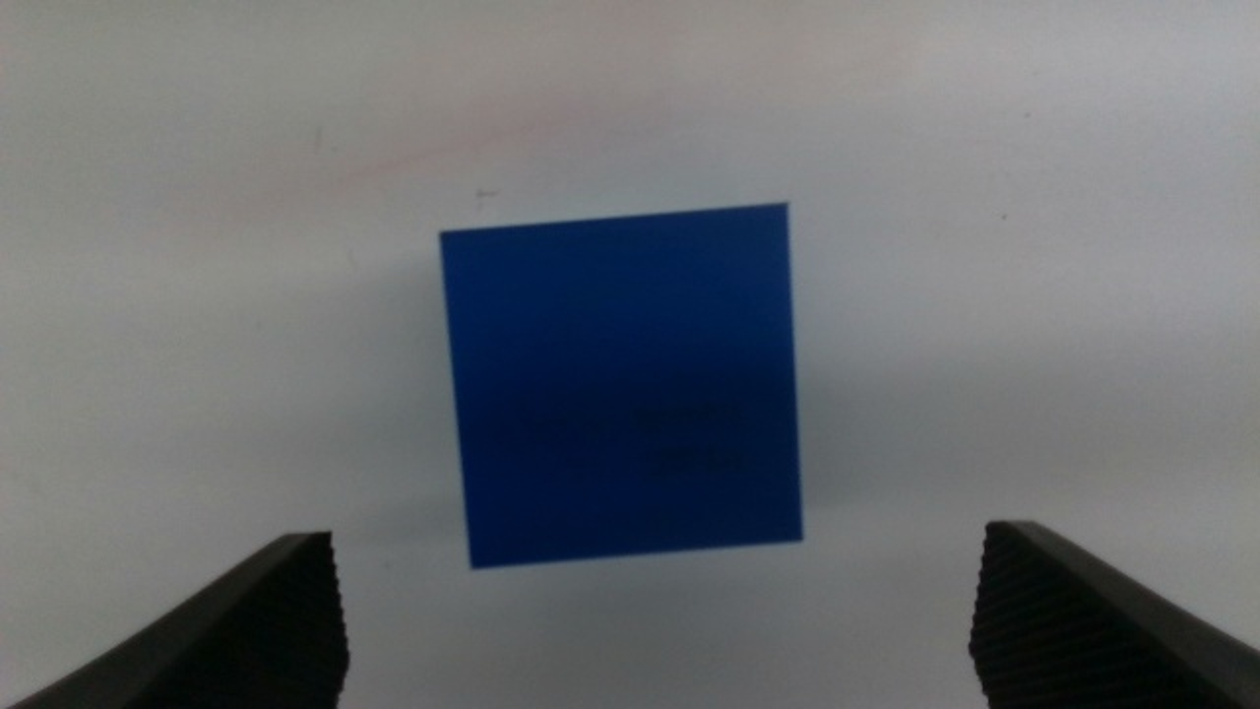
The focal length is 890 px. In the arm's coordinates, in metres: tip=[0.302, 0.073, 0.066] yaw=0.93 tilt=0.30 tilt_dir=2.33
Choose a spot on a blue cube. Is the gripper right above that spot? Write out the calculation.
Blue cube: at (625, 385)
Going straight down, the gripper lands at: (662, 566)
Error right in the image ≈ -0.006 m
Error up in the image ≈ 0.028 m
Image right, in the arm's axes = (cos(yaw), sin(yaw)) = (cos(0.93), sin(0.93)) = (0.598, 0.802)
Image up, in the arm's axes = (-sin(yaw), cos(yaw)) = (-0.802, 0.598)
Move = error right × image right + error up × image up = -0.006 × (0.598, 0.802) + 0.028 × (-0.802, 0.598) = (-0.026, 0.012) m
Target = tip + move = (0.302, 0.073) + (-0.026, 0.012) = (0.276, 0.085) m
Length of the move = √((-0.026)² + 0.012²) = 0.029 m
Lined up (within 0.02 m)? 0.029 ≥ 0.02, so no
